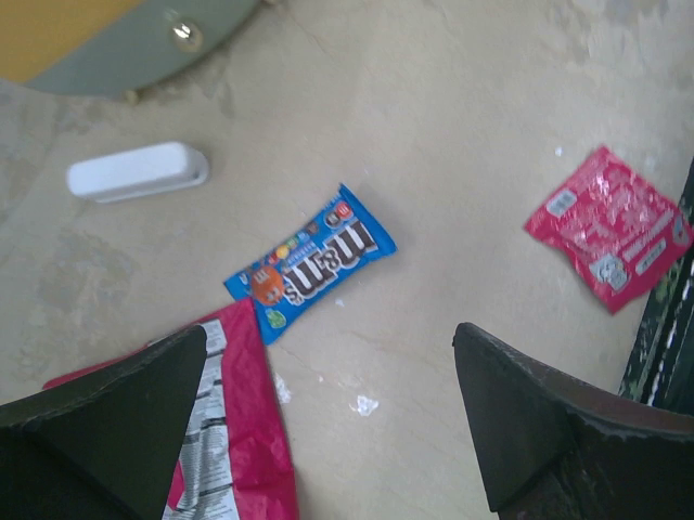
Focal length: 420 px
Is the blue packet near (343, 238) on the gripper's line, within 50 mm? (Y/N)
N
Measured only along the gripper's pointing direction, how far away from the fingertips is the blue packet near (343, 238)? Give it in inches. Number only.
5.8
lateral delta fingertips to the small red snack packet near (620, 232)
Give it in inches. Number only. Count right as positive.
+8.3
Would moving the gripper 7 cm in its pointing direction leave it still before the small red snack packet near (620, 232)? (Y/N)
Y
